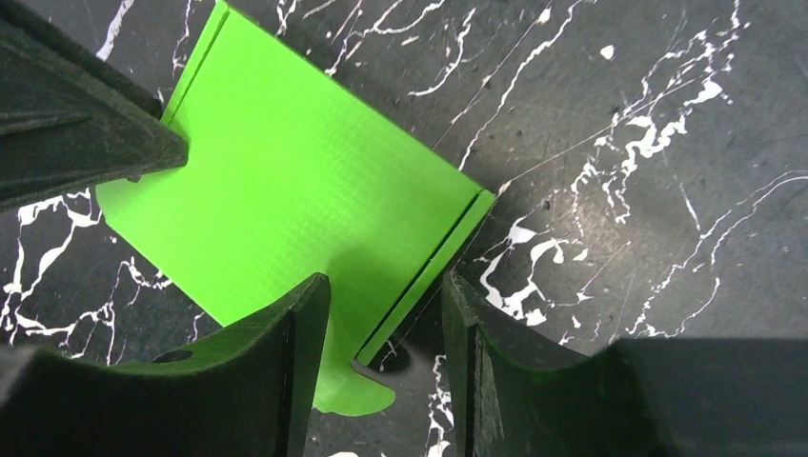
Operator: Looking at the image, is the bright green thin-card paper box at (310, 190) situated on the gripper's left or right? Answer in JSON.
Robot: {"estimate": "left"}
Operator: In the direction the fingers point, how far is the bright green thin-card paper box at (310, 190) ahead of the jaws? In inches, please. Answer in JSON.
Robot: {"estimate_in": 1.1}
